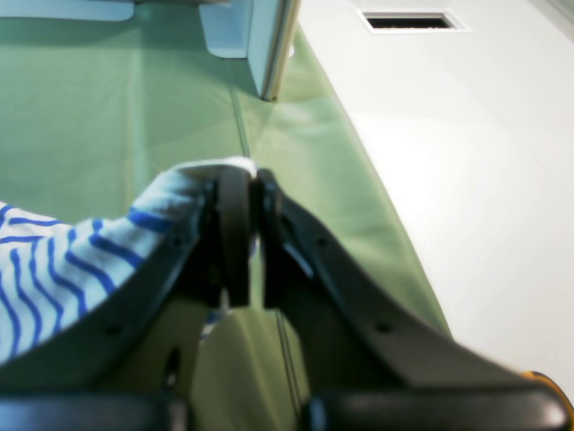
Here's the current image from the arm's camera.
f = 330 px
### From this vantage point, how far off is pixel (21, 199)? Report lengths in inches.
approximately 12.6in

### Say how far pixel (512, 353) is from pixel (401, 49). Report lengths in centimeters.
approximately 51.7cm

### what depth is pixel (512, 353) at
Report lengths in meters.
approximately 0.351m

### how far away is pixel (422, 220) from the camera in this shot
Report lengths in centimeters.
approximately 41.3cm

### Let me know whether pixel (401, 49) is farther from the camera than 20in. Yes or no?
yes

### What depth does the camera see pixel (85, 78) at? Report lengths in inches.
approximately 17.1in

